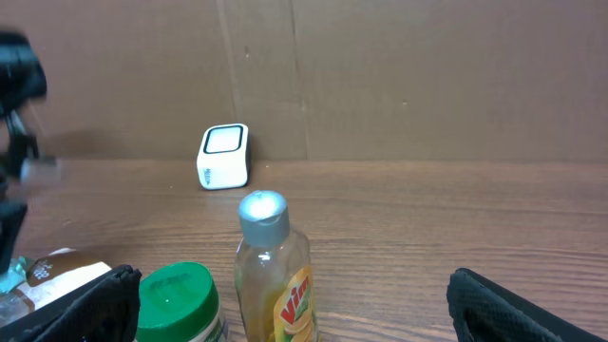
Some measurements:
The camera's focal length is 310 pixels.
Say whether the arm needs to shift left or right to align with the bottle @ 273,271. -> left
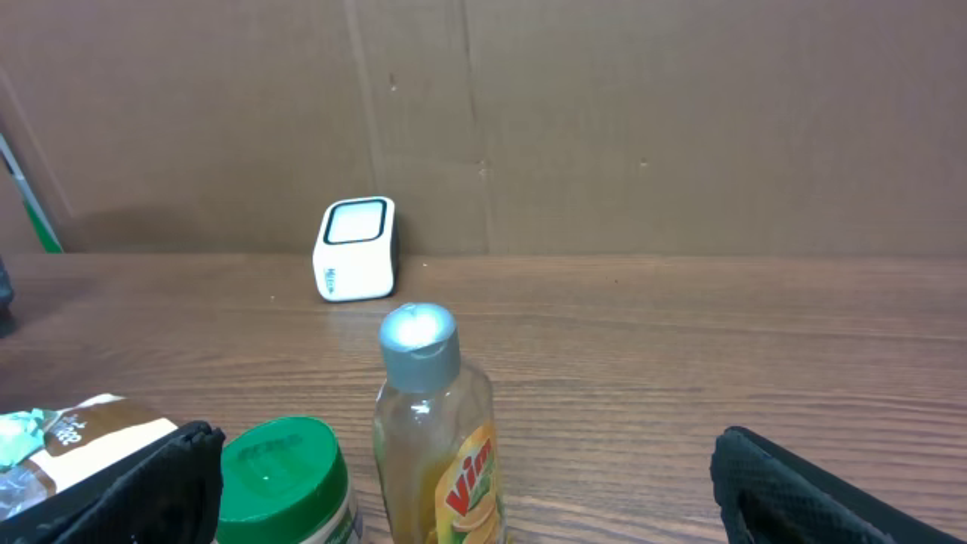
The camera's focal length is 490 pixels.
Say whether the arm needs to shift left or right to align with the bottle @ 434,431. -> left
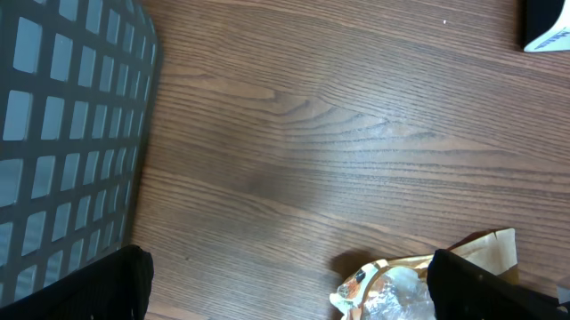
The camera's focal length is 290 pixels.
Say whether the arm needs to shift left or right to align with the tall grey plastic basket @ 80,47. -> left
